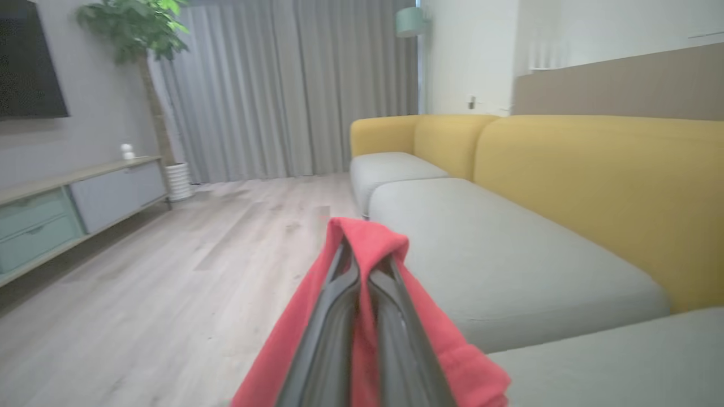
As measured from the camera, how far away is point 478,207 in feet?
3.467

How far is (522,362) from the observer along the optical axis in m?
0.413

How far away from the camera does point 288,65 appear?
3.241 m

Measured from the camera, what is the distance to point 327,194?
2.724 m

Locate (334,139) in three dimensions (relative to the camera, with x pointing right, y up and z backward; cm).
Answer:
(-35.4, 99.3, -358.1)

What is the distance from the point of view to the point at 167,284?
137.7cm

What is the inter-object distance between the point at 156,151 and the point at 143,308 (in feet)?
7.653

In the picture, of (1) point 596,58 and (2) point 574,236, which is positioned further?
(1) point 596,58

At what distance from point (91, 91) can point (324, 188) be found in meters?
2.111

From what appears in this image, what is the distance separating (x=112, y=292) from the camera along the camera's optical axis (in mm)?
1324

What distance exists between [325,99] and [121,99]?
2048 mm

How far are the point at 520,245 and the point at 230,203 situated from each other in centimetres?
253.5

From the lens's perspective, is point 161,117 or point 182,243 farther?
point 161,117

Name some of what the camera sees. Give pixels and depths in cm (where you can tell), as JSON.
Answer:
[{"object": "yellow backrest", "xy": [594, 181], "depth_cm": 82.9}, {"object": "garment", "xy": [442, 344]}, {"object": "potted plant", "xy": [136, 34], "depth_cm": 231.5}]

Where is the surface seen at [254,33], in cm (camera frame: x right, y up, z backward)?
(-122.5, 209.7, -310.8)

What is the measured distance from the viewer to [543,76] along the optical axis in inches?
55.80

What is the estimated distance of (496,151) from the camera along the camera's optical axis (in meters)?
1.362

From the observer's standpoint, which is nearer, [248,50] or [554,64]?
[554,64]
